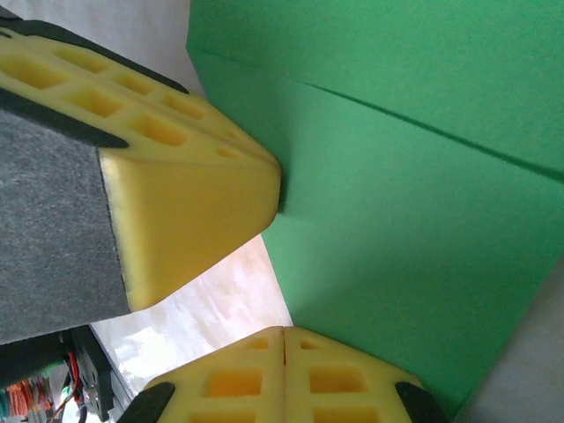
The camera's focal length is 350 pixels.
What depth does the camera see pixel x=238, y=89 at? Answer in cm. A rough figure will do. about 9 cm
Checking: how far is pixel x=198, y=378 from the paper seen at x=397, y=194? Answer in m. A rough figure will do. about 0.05 m
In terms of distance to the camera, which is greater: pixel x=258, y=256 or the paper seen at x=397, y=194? pixel x=258, y=256
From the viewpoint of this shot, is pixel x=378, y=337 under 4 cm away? nope
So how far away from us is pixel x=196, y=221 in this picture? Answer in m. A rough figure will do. about 0.07 m
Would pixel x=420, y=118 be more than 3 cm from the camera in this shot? yep
